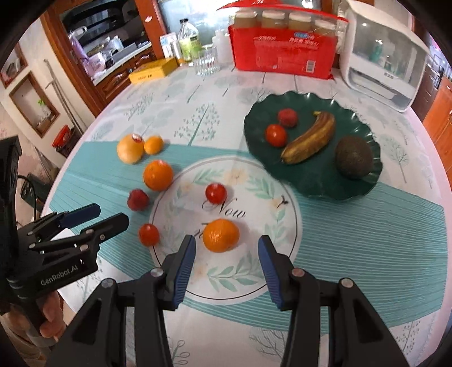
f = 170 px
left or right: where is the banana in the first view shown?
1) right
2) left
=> 1
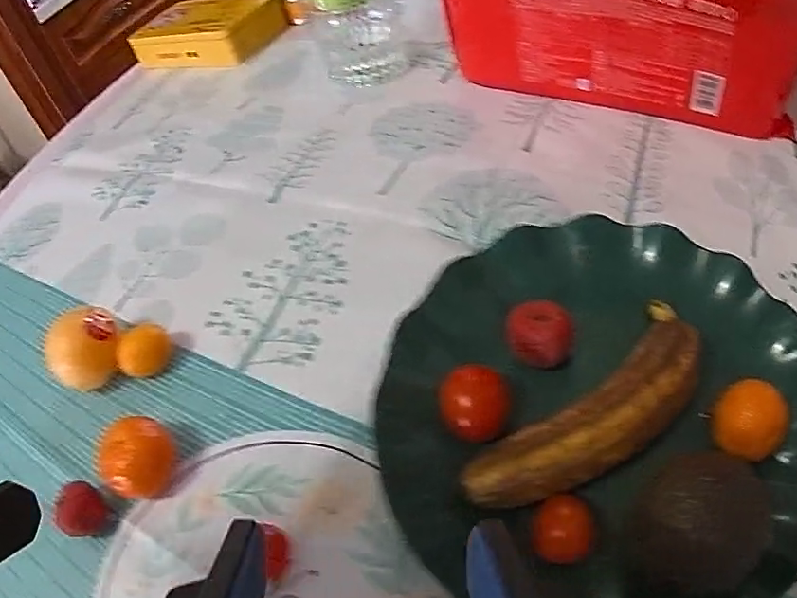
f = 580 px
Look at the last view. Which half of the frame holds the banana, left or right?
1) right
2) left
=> 1
